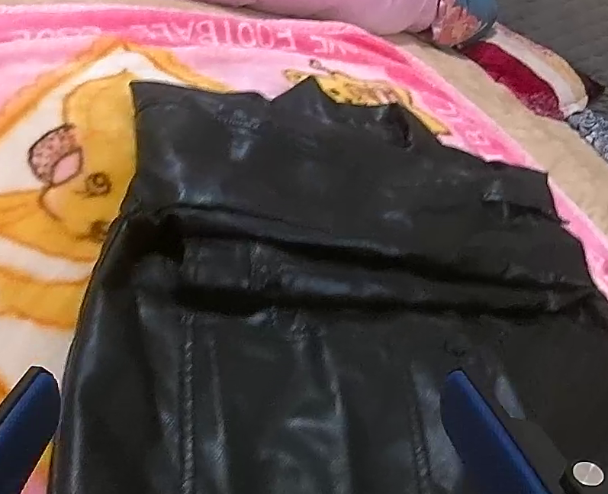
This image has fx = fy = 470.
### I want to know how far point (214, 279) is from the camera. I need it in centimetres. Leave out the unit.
27.0

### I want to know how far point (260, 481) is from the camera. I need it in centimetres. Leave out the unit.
19.7

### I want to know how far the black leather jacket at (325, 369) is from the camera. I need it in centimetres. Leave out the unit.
25.6

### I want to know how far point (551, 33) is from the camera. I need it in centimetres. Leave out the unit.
122.3

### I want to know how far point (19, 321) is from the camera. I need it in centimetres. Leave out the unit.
22.5

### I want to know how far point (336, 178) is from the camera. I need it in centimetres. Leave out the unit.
36.9

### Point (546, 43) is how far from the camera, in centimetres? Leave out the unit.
124.5

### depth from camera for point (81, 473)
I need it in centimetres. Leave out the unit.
15.9

